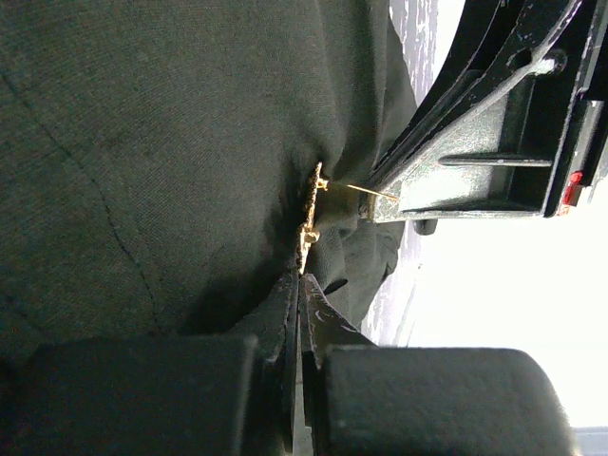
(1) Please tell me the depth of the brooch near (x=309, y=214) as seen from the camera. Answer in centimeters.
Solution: 15 centimeters
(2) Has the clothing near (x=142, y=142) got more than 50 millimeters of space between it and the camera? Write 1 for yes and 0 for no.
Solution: 1
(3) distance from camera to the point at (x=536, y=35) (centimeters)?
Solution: 14 centimeters
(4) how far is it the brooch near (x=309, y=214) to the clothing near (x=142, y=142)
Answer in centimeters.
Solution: 8 centimeters
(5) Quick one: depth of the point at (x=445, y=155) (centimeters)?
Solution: 15 centimeters
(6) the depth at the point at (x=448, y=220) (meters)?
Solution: 0.61 meters
